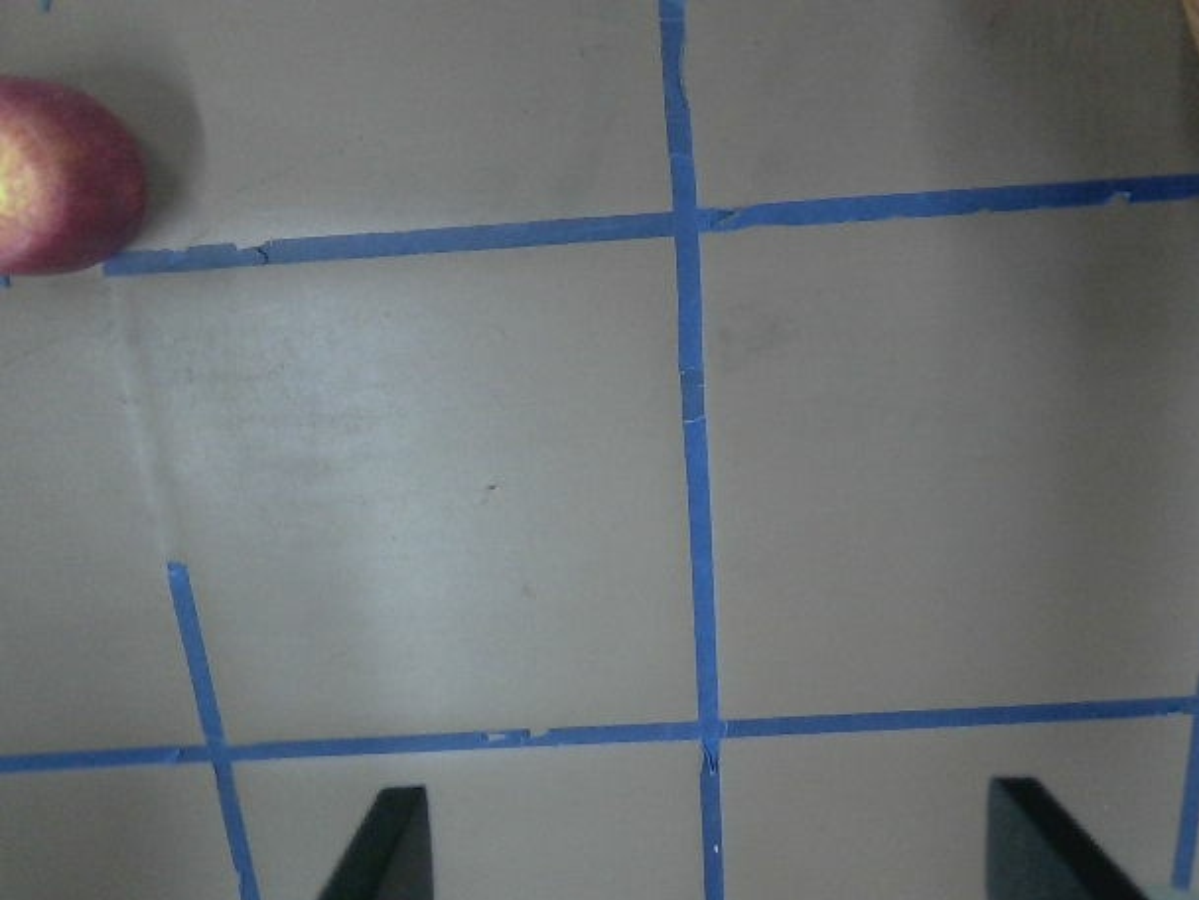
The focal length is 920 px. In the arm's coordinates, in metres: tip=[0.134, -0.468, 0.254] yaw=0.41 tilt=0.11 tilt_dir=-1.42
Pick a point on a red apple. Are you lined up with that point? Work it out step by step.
Red apple: at (71, 168)
Where the gripper would land: (678, 479)
Gap right in the image ≈ -0.218 m
Gap up in the image ≈ 0.132 m
Image right, in the arm's axes = (cos(yaw), sin(yaw)) = (cos(0.41), sin(0.41)) = (0.917, 0.399)
Image up, in the arm's axes = (-sin(yaw), cos(yaw)) = (-0.399, 0.917)
Move = gap right × image right + gap up × image up = -0.218 × (0.917, 0.399) + 0.132 × (-0.399, 0.917) = (-0.253, 0.034) m
New position = tip + move = (0.134, -0.468) + (-0.253, 0.034) = (-0.119, -0.434) m
Distance to move = √((-0.253)² + 0.034²) = 0.255 m
Lined up (within 0.02 m)? 0.255 ≥ 0.02, so no
